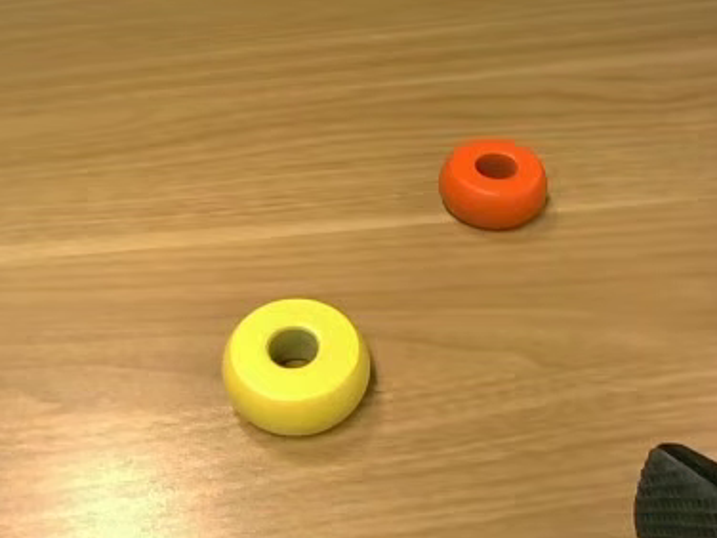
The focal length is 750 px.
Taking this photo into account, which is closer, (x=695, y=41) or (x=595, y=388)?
(x=595, y=388)

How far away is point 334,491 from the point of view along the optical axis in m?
0.23

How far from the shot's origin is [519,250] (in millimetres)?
303

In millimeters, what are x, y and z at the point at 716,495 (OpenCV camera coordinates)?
(34, 21, 75)

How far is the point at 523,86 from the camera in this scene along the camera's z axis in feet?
1.27

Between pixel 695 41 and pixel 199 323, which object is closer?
pixel 199 323

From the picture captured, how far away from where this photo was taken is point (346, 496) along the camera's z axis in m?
0.23

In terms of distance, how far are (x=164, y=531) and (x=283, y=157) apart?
0.600ft

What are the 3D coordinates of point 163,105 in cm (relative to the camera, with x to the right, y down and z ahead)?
(-10.1, -8.5, 37.5)

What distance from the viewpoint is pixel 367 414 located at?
0.25 meters

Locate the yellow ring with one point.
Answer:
(294, 371)

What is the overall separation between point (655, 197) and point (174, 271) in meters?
0.20

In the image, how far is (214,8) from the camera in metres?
0.45

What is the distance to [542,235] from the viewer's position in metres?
0.31

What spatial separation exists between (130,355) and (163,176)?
104 mm

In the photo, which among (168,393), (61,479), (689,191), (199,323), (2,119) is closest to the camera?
(61,479)

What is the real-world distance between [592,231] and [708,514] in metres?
0.25

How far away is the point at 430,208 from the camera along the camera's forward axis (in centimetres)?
32.1
